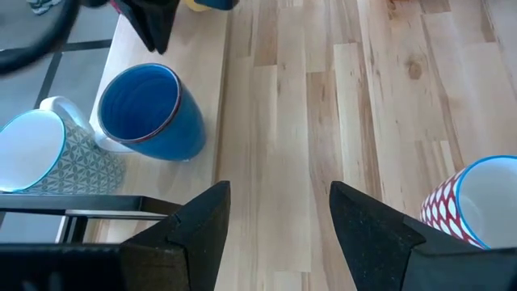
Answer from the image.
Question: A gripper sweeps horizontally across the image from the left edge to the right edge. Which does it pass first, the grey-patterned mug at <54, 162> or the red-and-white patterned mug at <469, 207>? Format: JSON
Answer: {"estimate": "the grey-patterned mug"}

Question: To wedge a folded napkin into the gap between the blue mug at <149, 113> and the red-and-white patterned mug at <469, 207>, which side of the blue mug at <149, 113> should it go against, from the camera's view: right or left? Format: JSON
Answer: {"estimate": "right"}

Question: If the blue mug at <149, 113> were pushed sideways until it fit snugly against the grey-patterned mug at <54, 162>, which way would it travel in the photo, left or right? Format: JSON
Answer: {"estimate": "left"}

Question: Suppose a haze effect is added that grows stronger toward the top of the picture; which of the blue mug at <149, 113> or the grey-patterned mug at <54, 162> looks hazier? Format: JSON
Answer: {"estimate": "the blue mug"}

